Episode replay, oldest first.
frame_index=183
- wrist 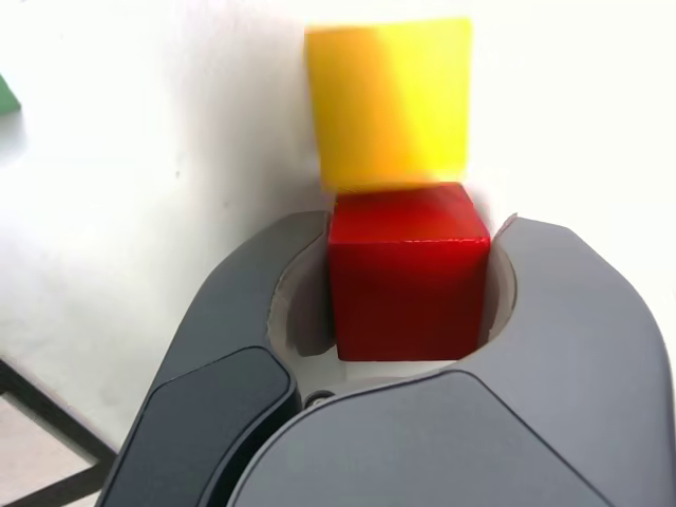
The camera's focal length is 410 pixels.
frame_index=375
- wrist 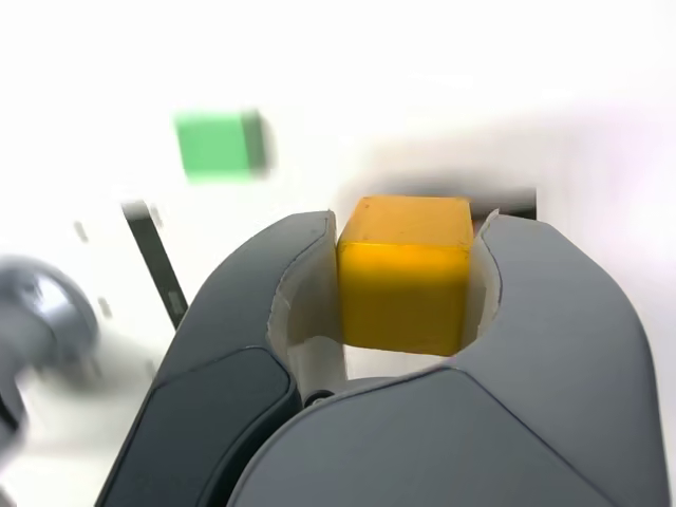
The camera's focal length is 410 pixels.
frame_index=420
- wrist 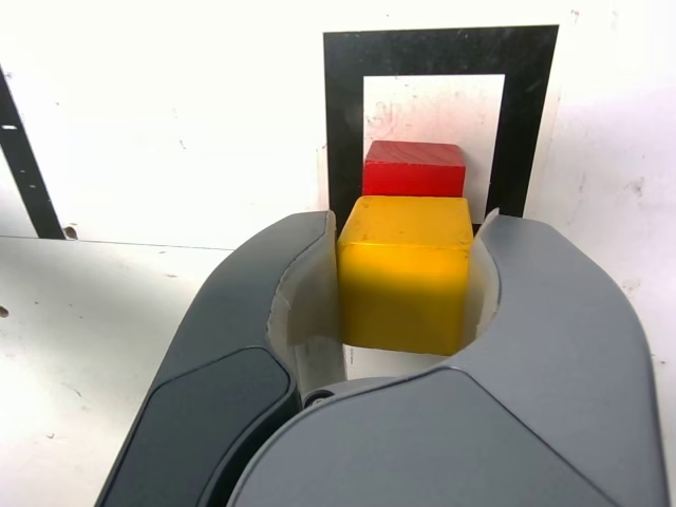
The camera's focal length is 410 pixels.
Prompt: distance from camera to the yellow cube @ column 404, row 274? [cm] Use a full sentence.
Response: Measured from the camera, the yellow cube @ column 404, row 274 is 11.6 cm away.

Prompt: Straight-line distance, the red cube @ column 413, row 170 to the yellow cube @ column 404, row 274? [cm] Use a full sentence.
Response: Measured point to point, the red cube @ column 413, row 170 and the yellow cube @ column 404, row 274 are 5.8 cm apart.

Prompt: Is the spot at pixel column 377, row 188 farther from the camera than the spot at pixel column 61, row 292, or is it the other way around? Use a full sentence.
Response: Comparing the spot at pixel column 377, row 188 with the spot at pixel column 61, row 292, the object at greater depth is the spot at pixel column 61, row 292.

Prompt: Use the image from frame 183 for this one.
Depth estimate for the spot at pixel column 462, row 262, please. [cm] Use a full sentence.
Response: Relative to the camera, the spot at pixel column 462, row 262 sits at a depth of 10.2 cm.

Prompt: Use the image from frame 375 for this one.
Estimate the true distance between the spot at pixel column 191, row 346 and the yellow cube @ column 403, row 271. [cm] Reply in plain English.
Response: Straight-line distance, the spot at pixel column 191, row 346 to the yellow cube @ column 403, row 271: 6.0 cm.

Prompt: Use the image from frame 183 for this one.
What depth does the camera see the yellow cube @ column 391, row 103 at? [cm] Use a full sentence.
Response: The camera depth at the yellow cube @ column 391, row 103 is 12.6 cm.

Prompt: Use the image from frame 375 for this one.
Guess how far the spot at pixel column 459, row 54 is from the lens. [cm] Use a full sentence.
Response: In camera coordinates, the spot at pixel column 459, row 54 has a depth of 24.1 cm.

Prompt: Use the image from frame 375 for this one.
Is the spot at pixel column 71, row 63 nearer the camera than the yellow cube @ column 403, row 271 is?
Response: no

